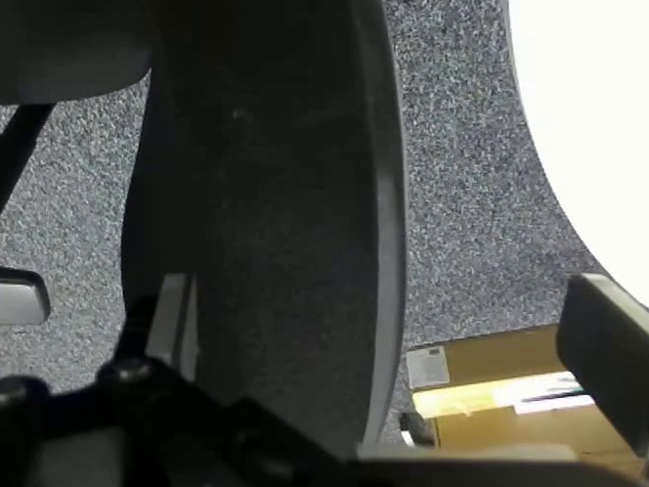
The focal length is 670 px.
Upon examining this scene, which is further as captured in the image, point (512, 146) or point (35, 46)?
point (512, 146)

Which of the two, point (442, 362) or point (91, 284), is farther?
point (442, 362)

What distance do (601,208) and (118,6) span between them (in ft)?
1.534

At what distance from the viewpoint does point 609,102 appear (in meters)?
0.445

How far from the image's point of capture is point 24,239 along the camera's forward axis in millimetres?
1587

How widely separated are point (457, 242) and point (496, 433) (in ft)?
2.006

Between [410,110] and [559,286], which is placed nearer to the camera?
[410,110]

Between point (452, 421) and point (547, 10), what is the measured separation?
1.720m

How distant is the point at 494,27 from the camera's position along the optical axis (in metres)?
1.218

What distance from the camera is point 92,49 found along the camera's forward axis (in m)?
0.659

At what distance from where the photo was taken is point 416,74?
128.1 centimetres

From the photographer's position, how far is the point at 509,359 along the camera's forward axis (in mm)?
1903

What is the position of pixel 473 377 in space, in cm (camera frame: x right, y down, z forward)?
(39.7, 36.3, 189.9)

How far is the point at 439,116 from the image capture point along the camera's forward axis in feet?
4.467

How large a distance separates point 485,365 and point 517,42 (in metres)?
1.605

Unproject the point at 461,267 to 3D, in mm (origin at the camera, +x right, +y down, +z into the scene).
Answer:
(336, 58, 1727)

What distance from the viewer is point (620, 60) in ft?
1.384

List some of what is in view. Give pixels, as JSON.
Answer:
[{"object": "backrest", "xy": [264, 156]}]
